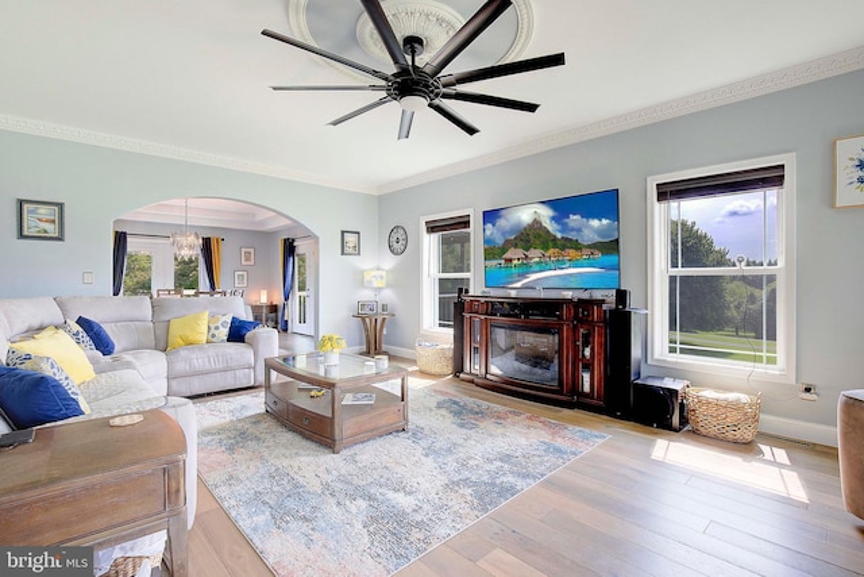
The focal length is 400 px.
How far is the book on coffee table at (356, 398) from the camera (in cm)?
321.9
